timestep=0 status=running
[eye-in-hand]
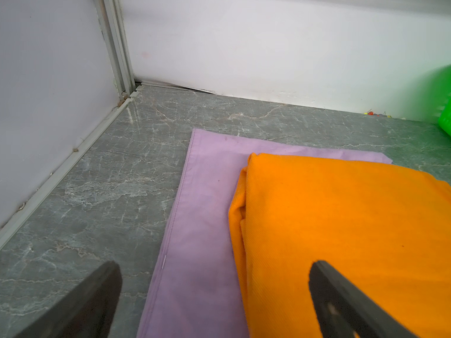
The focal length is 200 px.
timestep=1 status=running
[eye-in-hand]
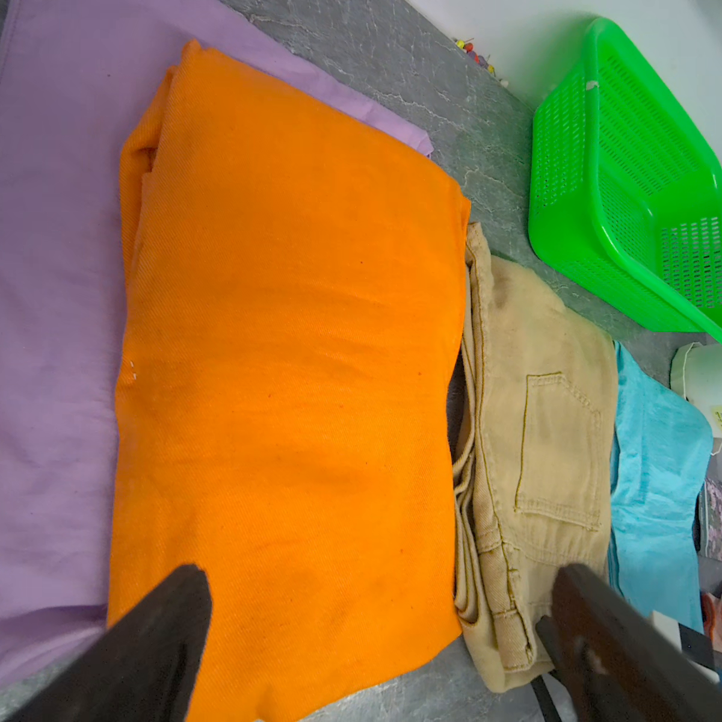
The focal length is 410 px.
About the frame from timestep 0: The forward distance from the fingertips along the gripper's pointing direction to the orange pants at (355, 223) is 6.8 cm.
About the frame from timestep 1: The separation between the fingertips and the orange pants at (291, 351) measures 15.6 cm.
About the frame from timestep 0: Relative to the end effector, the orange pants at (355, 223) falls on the right.
